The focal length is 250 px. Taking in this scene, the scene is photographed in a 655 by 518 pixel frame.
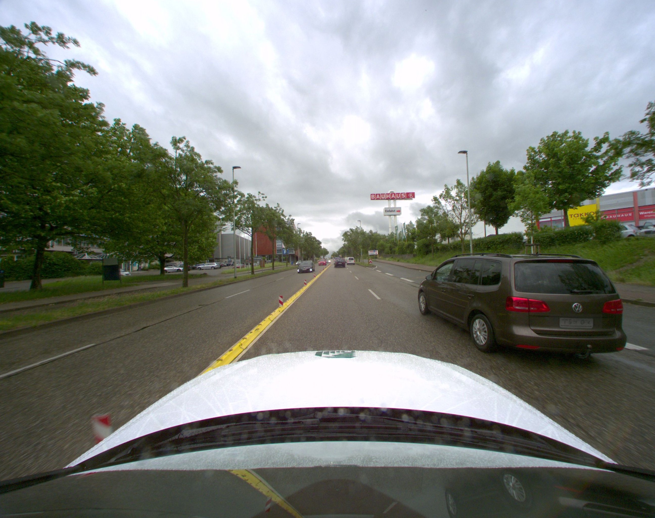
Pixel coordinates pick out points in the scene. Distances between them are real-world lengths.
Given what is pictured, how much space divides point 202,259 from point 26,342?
26.2m

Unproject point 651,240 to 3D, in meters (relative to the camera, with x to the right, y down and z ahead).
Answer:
(16.40, -0.84, 12.59)

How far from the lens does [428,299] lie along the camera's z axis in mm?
6243

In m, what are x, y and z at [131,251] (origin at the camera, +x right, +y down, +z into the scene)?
(-21.36, -0.69, 26.10)

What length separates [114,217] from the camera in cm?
1547

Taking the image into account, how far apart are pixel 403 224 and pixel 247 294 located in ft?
188

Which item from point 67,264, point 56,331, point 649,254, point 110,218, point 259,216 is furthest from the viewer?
point 67,264

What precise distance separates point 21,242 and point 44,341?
13214mm

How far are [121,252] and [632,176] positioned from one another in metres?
37.9

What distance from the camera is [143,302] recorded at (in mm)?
10510

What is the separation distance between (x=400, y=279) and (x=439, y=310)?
12392 mm

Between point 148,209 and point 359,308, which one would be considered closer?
point 359,308

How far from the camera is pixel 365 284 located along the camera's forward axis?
14.4 meters

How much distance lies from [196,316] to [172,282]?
20467mm

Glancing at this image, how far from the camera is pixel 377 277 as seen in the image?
1990cm

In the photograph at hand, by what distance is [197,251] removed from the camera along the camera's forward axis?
29479 millimetres

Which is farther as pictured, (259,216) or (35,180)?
(259,216)

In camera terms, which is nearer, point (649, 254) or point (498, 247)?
point (649, 254)

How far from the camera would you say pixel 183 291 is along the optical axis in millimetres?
13713

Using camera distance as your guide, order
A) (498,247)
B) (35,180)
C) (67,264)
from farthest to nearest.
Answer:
(67,264) → (498,247) → (35,180)

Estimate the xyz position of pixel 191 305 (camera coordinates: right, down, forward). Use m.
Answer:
(-5.45, 1.83, 9.47)

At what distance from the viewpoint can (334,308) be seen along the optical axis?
297 inches

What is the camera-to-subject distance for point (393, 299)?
8947 mm
